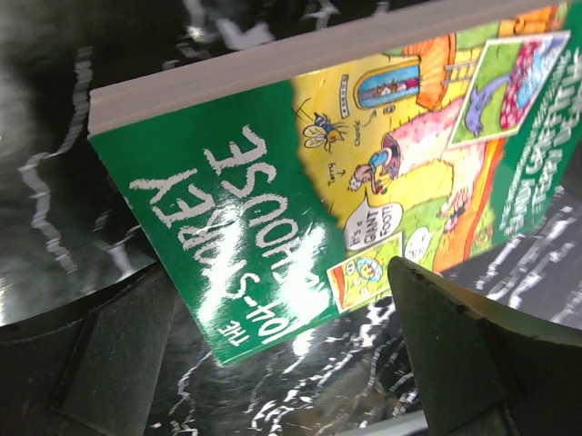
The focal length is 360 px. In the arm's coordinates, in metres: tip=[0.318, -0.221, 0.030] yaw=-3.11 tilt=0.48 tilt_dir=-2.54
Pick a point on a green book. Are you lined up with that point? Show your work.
Green book: pixel (275, 195)
Where the gripper would land: (287, 267)
Gap right in the picture: about -0.009 m
Gap up in the picture: about 0.042 m
Picture right, in the arm's axes = (cos(yaw), sin(yaw)) = (cos(-3.11), sin(-3.11)) = (-1.000, -0.032)
Picture up, in the arm's axes = (-sin(yaw), cos(yaw)) = (0.032, -1.000)
Move = gap right * picture right + gap up * picture up = -0.009 * (-1.000, -0.032) + 0.042 * (0.032, -1.000) = (0.010, -0.042) m
Goal = tip + move = (0.318, -0.221) + (0.010, -0.042) = (0.328, -0.263) m
Distance to move = sqrt(0.010^2 + (-0.042)^2) = 0.043 m
Lined up (within 0.02 m)? 0.043 >= 0.02, so no
